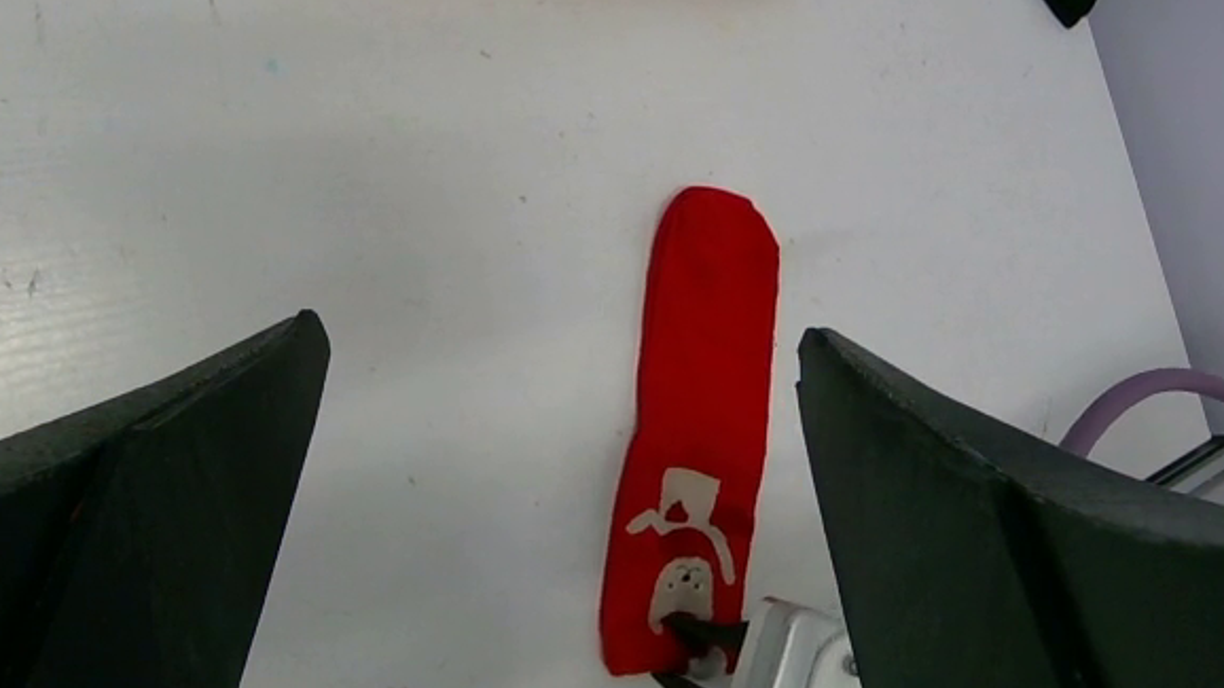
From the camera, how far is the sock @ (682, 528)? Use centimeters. I'd say 41.4 cm.
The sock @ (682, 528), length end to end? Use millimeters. Best guess, 248 mm.
